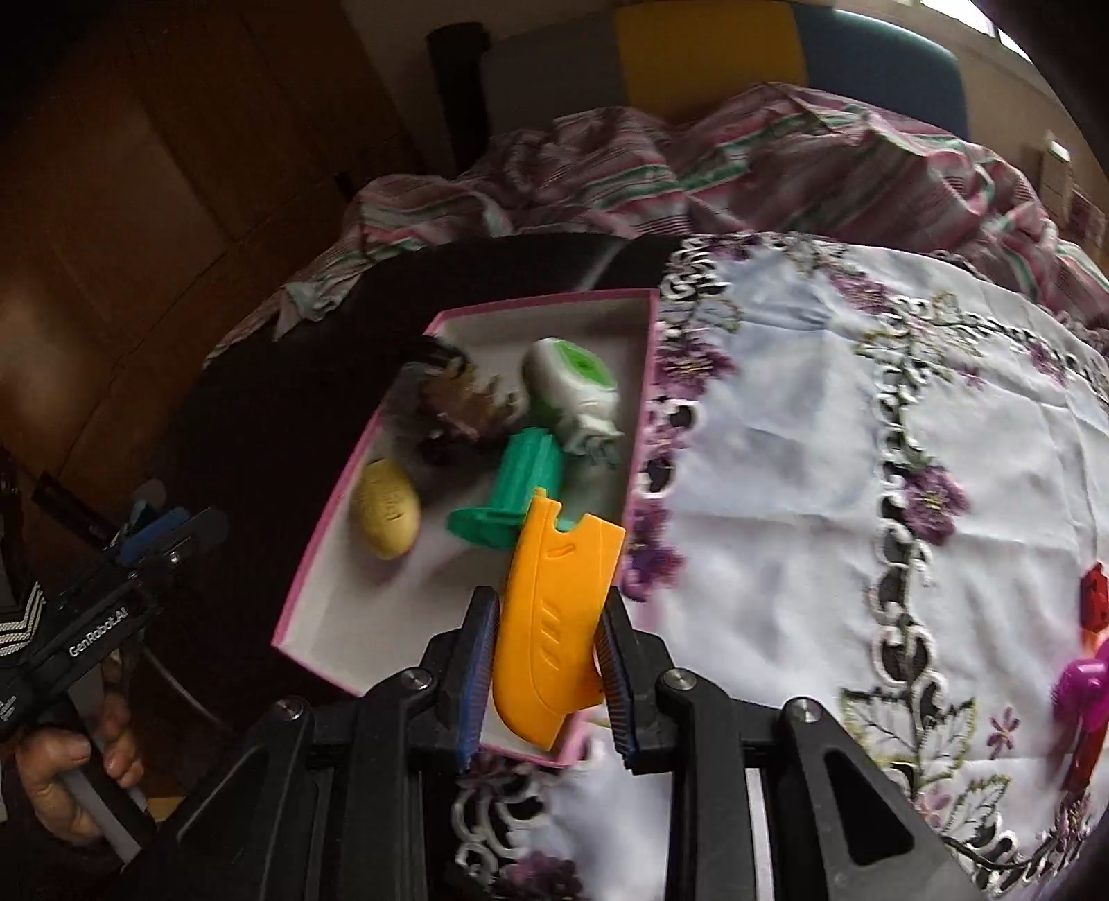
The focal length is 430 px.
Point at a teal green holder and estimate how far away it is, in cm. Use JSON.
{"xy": [533, 464], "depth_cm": 21.4}
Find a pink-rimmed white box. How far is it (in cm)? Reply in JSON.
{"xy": [360, 617], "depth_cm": 23.6}
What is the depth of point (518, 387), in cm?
30.3
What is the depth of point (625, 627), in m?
0.10
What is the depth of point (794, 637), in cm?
16.7
